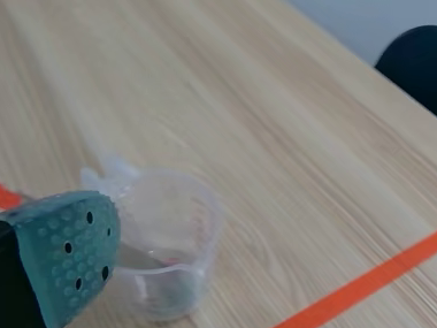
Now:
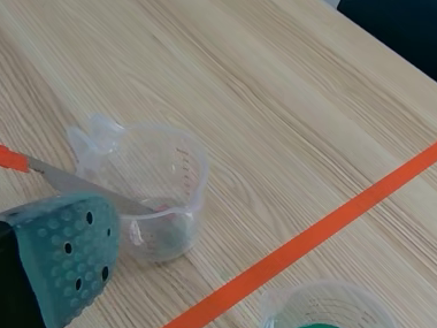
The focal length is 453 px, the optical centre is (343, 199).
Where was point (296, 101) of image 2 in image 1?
[325, 157]
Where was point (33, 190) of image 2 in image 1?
hidden
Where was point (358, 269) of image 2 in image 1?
out of view
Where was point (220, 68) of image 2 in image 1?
[250, 118]
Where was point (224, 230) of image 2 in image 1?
[235, 291]
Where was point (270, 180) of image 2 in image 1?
[291, 238]
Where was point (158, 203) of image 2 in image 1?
[167, 255]
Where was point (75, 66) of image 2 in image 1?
[104, 107]
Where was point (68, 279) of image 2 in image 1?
on the gripper
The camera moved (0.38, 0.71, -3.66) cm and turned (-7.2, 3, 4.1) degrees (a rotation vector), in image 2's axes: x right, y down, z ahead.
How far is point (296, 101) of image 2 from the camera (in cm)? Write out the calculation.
In image 1: (325, 157)
Lens distortion: small
Without the rotation = (325, 157) rotated by (7.2, -3, -4.1) degrees = (295, 101)
Parallax in x = 295 - 296 = -1 px, too small to triangulate
Estimated depth ~ 53.3 cm
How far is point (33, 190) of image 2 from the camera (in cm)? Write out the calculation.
In image 1: hidden, so can't triangulate
Estimated depth ~ 40.7 cm
